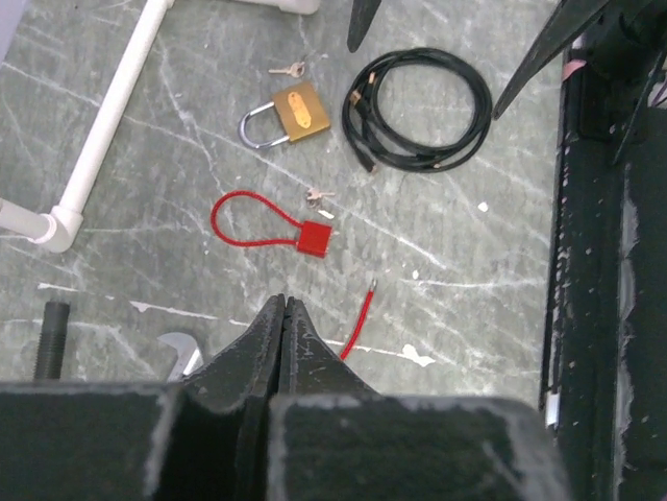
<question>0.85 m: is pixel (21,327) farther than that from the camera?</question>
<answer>no</answer>
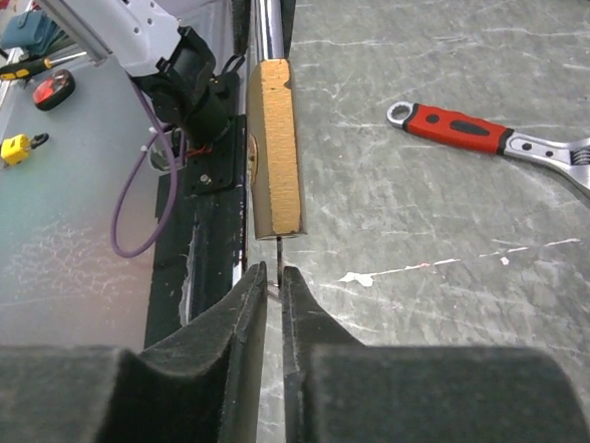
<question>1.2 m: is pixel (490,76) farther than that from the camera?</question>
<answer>no</answer>
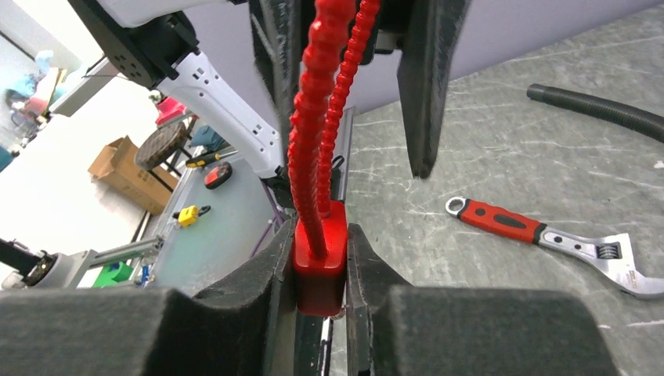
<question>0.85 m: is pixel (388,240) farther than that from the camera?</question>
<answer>no</answer>
